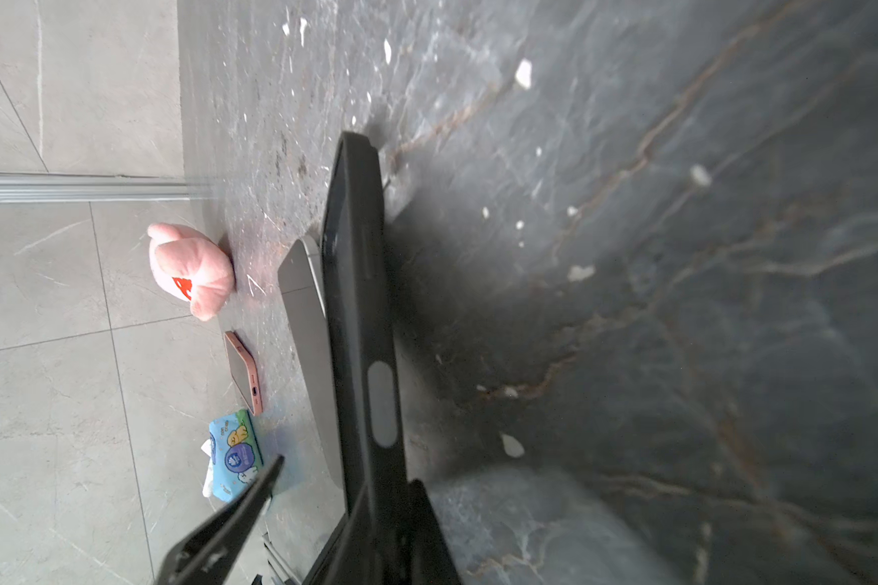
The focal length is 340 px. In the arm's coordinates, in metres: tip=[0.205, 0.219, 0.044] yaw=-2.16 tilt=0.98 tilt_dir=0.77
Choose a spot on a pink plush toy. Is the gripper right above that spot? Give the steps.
Pink plush toy: at (193, 272)
Spot straight below the gripper: (482, 446)
Gap right in the image ~ -0.383 m
Gap up in the image ~ -0.005 m, after correcting for the viewing angle (in raw pixels, the point is above the landing spot)
Image right, in the arm's axes = (cos(yaw), sin(yaw)) = (cos(-2.16), sin(-2.16)) = (-0.556, -0.831)
Image up, in the arm's axes = (-sin(yaw), cos(yaw)) = (0.831, -0.556)
Move = gap right * image right + gap up * image up = -0.383 * (-0.556, -0.831) + (-0.005) * (0.831, -0.556) = (0.209, 0.321) m
Goal = tip + move = (0.205, 0.219) + (0.209, 0.321) = (0.414, 0.540) m
Length of the move = sqrt(0.209**2 + 0.321**2) = 0.383 m
Lined up (within 0.02 m)? 0.383 >= 0.02, so no
